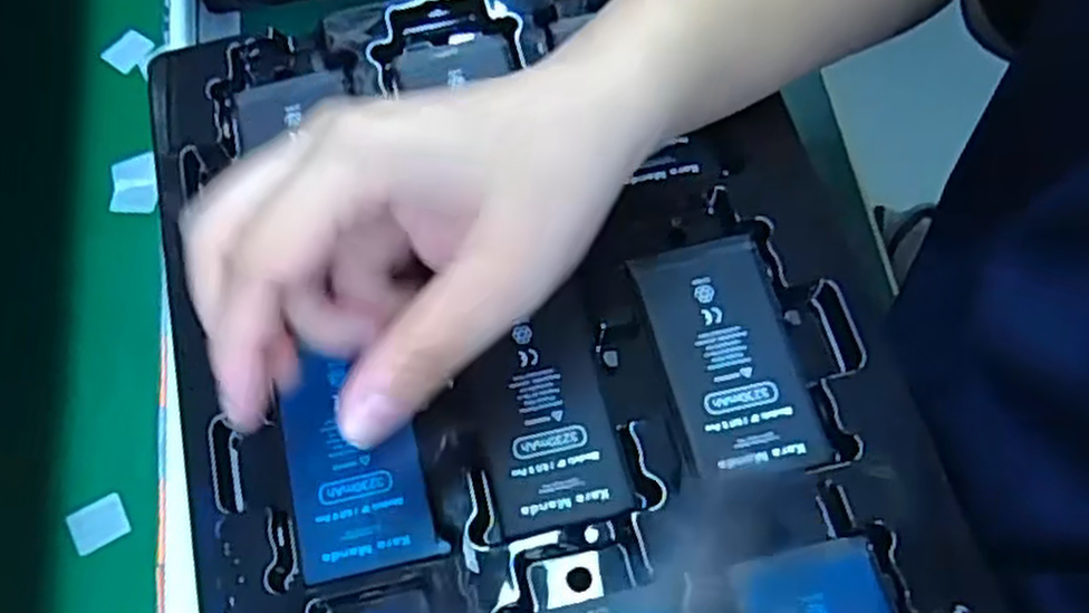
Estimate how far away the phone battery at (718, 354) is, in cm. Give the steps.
Opposite edges: (694, 245), (771, 470)
Physical span ≈ 7.8 cm
Span in pixels = sqrt((771 - 694)^2 + (470 - 245)^2) = 238 px
Focal length ≈ 890 px
Depth = focal length * physical span / span in pixels = 890 * 7.8 / 238 = 29.2 cm
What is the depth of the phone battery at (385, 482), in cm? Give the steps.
Opposite edges: (315, 355), (365, 574)
Physical span ≈ 7.2 cm
Span in pixels = sqrt((365 - 315)^2 + (574 - 355)^2) = 225 px
Depth = focal length * physical span / span in pixels = 890 * 7.2 / 225 = 28.5 cm
